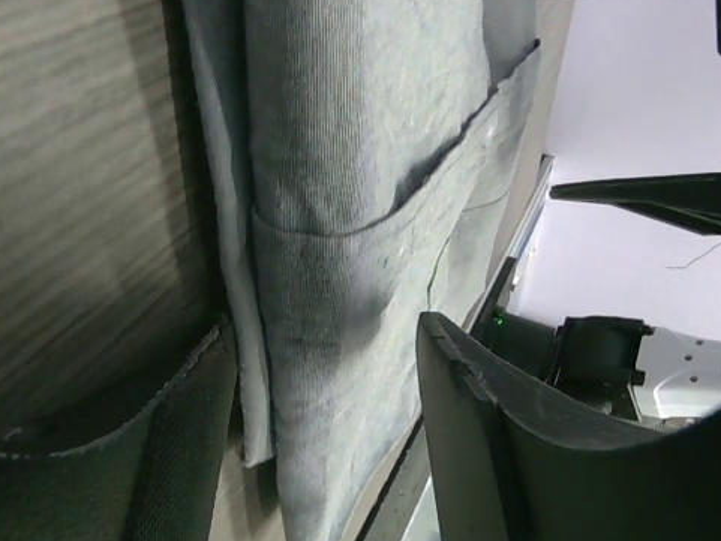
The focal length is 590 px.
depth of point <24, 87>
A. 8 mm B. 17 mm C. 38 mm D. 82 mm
D
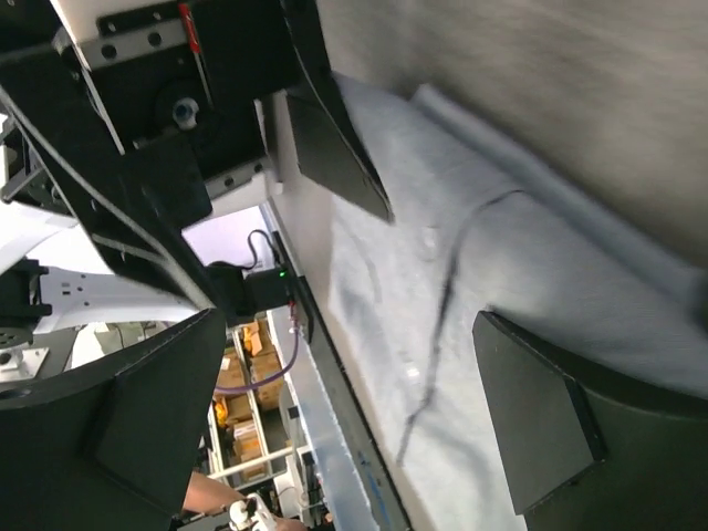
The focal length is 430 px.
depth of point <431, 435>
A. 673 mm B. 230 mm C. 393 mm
B
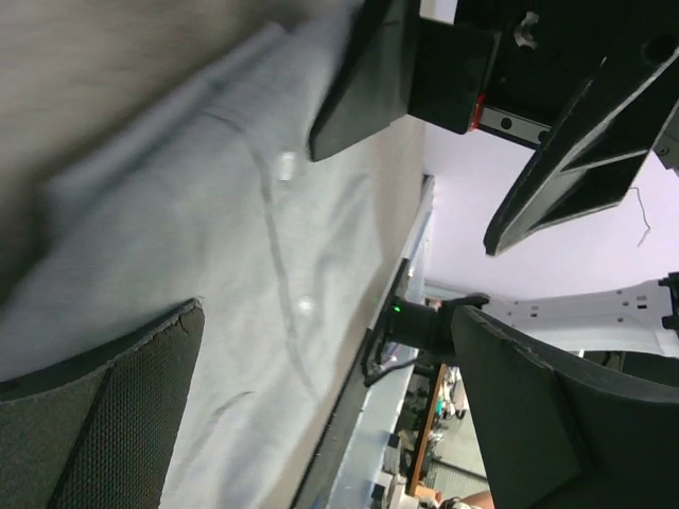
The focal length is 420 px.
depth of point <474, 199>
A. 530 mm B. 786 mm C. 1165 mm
B
